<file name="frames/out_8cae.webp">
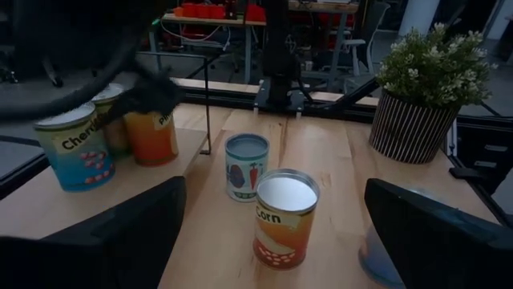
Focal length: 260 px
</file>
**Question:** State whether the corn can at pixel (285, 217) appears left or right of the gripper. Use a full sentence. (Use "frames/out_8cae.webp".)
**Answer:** The corn can at pixel (285, 217) is positioned to the gripper's right.

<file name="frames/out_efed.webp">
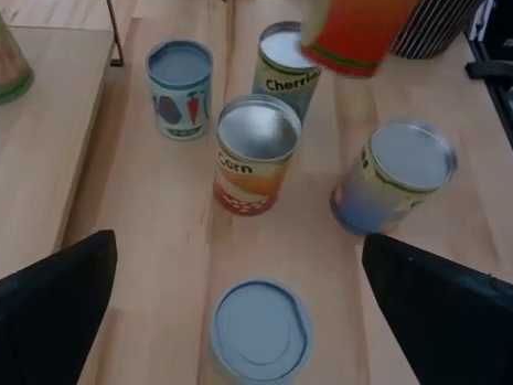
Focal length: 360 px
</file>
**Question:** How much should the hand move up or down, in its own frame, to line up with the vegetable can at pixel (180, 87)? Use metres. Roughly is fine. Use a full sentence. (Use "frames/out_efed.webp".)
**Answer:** In the wrist view, the vertical jog that puts the tool tip in line with the vegetable can at pixel (180, 87) is 0.03 m up.

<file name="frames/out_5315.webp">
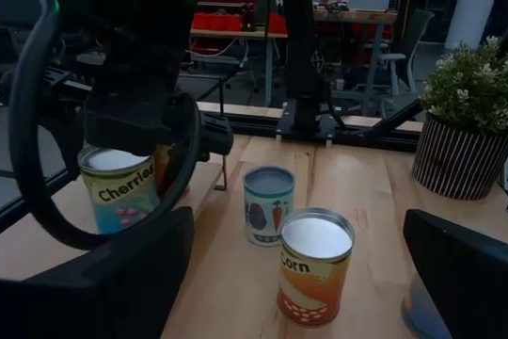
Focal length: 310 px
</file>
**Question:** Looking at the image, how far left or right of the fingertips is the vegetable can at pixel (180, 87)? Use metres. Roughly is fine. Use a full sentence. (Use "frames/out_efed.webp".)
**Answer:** The lateral move that lines the hand up with the vegetable can at pixel (180, 87) is 0.04 m to the left.

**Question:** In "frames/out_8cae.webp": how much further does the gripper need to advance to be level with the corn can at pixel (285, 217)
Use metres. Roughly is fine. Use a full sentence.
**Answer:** Along where the gripper points, the separation between its tips and the corn can at pixel (285, 217) is 0.13 m.

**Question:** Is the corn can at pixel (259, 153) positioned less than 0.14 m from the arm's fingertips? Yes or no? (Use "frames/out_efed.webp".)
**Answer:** no

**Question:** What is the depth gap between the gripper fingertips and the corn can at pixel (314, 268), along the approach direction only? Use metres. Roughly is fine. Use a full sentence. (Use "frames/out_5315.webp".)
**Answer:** The forward offset of the corn can at pixel (314, 268) from the gripper's fingertips along the tool axis is 0.12 m.

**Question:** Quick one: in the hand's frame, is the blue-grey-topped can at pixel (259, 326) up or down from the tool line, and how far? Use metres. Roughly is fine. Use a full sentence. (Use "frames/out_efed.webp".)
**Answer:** From the hand camera's perspective, the blue-grey-topped can at pixel (259, 326) is offset from the gripper centerline by 0.11 m down.

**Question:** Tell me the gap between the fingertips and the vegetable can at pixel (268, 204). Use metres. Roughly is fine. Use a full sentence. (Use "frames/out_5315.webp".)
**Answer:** The vegetable can at pixel (268, 204) is located 0.25 m from the end effector's fingertips.

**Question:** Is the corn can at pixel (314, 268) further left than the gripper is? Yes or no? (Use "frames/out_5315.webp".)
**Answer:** no

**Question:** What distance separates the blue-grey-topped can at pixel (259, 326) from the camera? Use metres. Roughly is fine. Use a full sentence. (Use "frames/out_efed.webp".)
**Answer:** The camera sees the blue-grey-topped can at pixel (259, 326) at a depth of 0.24 m.

